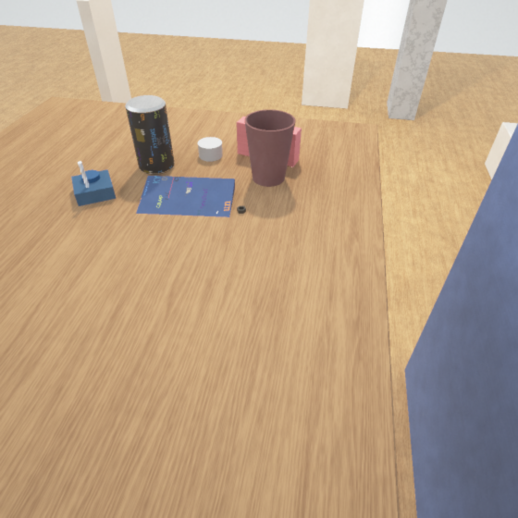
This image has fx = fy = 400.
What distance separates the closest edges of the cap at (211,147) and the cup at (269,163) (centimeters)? roughly 8 cm
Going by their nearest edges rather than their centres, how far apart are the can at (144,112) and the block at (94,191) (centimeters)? roughly 6 cm
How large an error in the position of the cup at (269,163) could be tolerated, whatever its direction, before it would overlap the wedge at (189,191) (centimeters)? roughly 4 cm
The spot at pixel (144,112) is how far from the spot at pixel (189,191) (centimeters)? roughly 14 cm
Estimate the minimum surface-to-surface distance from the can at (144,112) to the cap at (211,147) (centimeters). roughly 5 cm
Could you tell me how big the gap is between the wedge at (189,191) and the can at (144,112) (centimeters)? roughly 3 cm
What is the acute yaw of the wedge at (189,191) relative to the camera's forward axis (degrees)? roughly 87 degrees
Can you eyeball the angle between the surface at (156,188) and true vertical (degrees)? roughly 78 degrees
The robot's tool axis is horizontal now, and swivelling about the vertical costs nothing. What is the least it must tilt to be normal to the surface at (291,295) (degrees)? roughly 90 degrees
